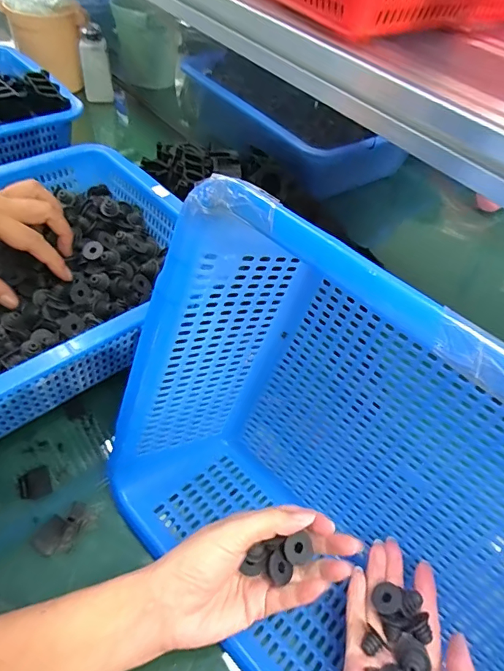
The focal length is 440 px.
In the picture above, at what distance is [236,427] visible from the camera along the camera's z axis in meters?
0.436

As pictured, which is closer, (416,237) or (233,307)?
(233,307)

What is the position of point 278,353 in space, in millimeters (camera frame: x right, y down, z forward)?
(23, 16, 388)

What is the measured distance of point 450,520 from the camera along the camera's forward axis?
1.060ft

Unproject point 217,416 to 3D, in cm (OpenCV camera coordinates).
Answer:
(-3.2, 7.7, 41.9)

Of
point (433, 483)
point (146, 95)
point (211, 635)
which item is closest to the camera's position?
point (211, 635)

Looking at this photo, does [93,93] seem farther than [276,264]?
Yes

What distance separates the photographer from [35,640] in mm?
270

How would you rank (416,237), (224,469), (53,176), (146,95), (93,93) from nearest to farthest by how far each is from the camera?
(224,469), (53,176), (93,93), (146,95), (416,237)

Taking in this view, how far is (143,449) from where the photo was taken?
38.3 centimetres

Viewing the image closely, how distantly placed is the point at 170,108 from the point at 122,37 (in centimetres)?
18.0

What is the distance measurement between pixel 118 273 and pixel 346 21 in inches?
11.99

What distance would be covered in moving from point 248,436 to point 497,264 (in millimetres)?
2578

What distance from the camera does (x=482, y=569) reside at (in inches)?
12.36

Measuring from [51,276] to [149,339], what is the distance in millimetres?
220

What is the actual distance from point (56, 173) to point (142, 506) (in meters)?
0.420

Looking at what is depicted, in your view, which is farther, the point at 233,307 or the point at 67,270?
the point at 67,270

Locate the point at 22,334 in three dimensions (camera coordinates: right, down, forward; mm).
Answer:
(-230, -1, 441)

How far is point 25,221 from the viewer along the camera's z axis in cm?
43.6

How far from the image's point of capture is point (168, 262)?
0.282 metres

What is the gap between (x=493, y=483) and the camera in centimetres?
29.8

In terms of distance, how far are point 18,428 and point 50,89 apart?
489mm

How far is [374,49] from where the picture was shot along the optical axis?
1.145ft
